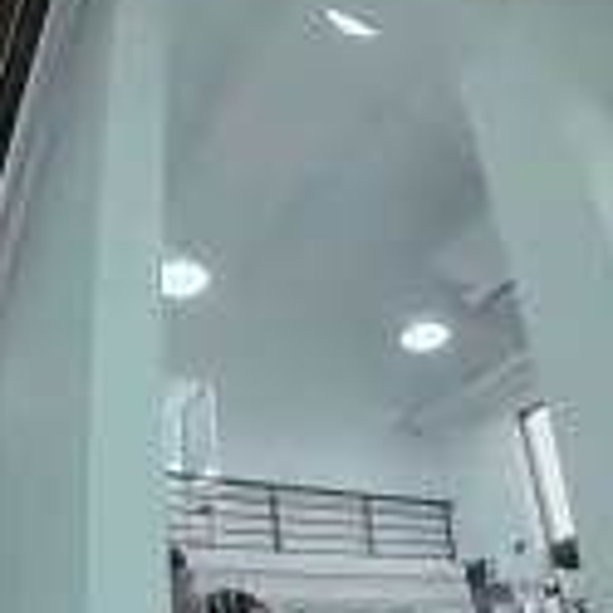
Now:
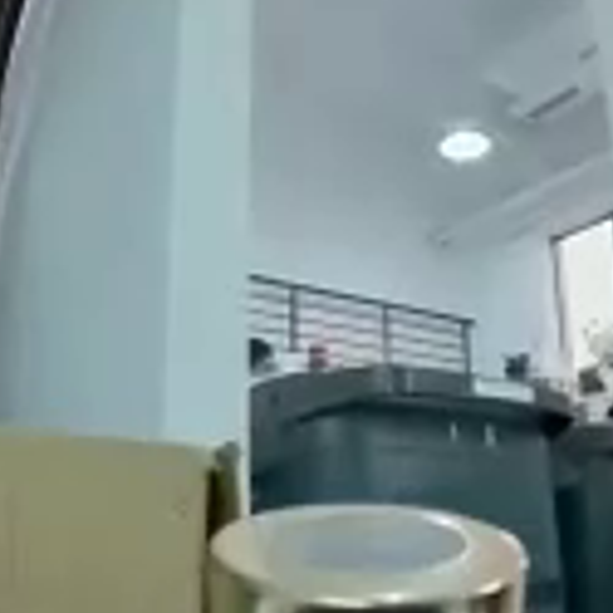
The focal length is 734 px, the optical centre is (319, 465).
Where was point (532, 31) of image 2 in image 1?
[474, 225]
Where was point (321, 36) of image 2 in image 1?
[277, 248]
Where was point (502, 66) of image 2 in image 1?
[451, 258]
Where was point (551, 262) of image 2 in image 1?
[522, 438]
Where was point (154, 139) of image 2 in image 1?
[76, 430]
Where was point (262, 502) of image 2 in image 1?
out of view
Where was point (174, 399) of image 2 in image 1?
out of view
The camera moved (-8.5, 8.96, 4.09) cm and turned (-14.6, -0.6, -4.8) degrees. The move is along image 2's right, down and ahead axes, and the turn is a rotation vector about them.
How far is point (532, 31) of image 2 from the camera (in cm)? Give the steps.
Same point in image 1: (474, 225)
Lens distortion: too large to triangulate
Depth by eye ≈ 537.0 cm
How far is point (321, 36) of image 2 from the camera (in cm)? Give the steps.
Same point in image 1: (277, 248)
Lens distortion: too large to triangulate
Depth by eye ≈ 543.4 cm
